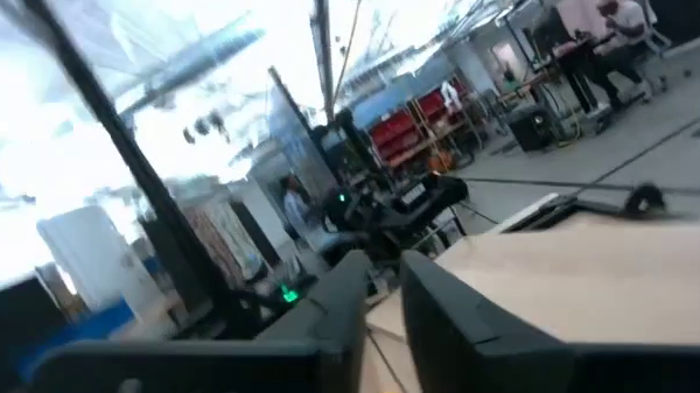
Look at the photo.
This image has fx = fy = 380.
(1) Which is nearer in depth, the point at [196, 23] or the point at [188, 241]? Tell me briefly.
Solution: The point at [188, 241] is nearer the lens.
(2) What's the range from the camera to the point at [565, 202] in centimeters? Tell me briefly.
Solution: It's 81.5 cm away.
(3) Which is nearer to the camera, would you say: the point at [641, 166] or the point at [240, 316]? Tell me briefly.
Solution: It's the point at [240, 316].
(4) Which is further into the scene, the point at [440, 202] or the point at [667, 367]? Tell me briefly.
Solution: The point at [440, 202] is the farther one.
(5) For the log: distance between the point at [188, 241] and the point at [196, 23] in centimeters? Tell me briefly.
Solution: My estimate is 309.5 cm.
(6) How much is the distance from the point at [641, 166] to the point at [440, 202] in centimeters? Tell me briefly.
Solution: roughly 258.5 cm
